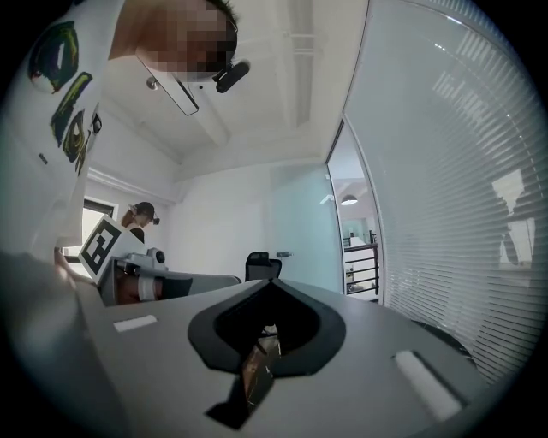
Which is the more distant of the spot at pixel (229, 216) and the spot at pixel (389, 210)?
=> the spot at pixel (229, 216)
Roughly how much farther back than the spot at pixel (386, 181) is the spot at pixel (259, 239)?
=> 3.9 ft
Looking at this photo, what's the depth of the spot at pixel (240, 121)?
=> 7.2 ft
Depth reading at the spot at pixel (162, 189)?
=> 6.8 ft
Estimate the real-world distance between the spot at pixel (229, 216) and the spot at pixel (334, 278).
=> 6.0 ft
